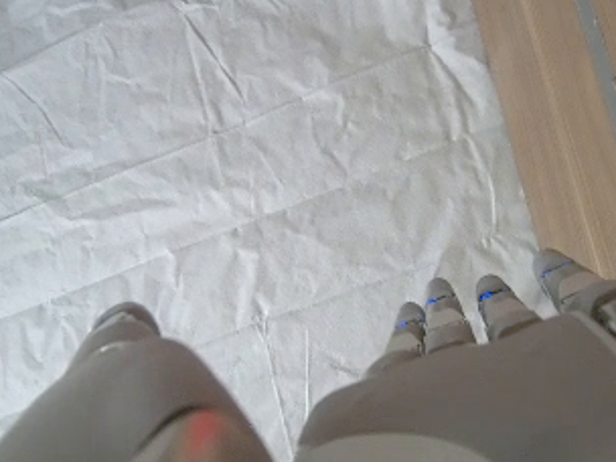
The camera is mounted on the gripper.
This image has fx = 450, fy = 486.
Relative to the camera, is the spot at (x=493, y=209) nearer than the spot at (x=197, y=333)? Yes
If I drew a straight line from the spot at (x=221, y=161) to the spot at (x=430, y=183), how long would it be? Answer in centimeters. Between the spot at (x=221, y=161) and the spot at (x=430, y=183), the distance is 26.9 cm.
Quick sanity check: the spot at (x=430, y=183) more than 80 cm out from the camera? No
